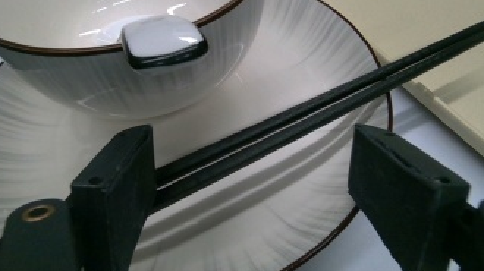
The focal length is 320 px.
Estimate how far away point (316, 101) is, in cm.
12.2
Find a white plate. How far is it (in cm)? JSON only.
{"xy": [19, 164], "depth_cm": 14.1}
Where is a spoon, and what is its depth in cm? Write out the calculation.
Location: (162, 40)
Edges: (124, 47), (201, 34)
Size in the image = √((201 − 124)² + (47 − 34)²) = 78 px
Actual size ≈ 1.7 cm
Distance from the camera = focal length × actual size ÷ size in the image = 320 × 1.7 ÷ 78 = 7.0 cm
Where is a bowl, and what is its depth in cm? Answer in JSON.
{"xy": [113, 18], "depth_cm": 16.6}
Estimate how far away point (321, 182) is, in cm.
12.8
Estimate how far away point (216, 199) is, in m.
0.14
